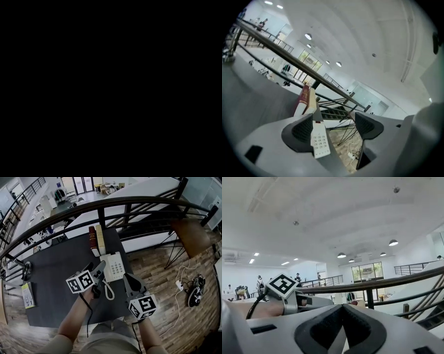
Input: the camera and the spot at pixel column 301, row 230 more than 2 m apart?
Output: yes
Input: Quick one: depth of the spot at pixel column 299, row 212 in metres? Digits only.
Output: 2.59
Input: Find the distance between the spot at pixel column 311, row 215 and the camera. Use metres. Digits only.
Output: 2.88
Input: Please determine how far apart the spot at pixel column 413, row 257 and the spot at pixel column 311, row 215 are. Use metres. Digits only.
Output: 6.05
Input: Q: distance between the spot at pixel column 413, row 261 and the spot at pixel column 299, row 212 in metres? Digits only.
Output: 6.58
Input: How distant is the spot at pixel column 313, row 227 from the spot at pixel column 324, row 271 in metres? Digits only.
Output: 3.56
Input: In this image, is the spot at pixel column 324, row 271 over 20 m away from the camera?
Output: no
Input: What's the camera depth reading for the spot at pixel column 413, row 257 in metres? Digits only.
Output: 3.09
